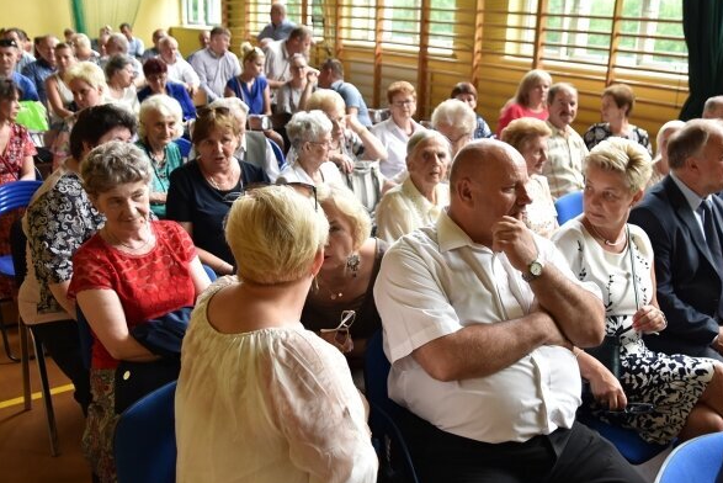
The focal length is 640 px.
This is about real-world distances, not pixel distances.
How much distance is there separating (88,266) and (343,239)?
0.84 meters

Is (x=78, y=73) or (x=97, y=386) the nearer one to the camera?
(x=97, y=386)

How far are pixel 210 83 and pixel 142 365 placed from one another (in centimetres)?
679

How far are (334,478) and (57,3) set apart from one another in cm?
1679

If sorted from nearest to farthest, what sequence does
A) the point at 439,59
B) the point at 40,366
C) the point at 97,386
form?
the point at 97,386, the point at 40,366, the point at 439,59

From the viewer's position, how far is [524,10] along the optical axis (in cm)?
825

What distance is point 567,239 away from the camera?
7.83ft

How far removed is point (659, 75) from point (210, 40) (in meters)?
5.41

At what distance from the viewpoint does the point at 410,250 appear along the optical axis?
190 cm

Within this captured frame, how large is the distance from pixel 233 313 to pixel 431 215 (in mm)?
1949

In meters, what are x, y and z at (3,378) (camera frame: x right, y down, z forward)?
(-1.87, 0.72, 3.49)

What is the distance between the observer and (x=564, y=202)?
357 cm

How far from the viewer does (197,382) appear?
51.9 inches

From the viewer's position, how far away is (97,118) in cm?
280

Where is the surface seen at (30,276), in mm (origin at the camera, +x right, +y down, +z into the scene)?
(-1287, 137, 2595)

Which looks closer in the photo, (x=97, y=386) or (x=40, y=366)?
(x=97, y=386)

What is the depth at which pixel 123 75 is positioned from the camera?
17.8ft

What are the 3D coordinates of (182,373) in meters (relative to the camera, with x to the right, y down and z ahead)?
(-0.38, 0.28, 1.39)

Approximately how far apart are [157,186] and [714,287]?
9.81ft

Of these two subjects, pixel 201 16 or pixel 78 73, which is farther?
pixel 201 16

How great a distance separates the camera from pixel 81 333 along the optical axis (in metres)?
2.25

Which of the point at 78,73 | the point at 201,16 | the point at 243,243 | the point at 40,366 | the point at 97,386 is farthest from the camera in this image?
the point at 201,16

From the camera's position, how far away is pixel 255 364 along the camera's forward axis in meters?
1.25
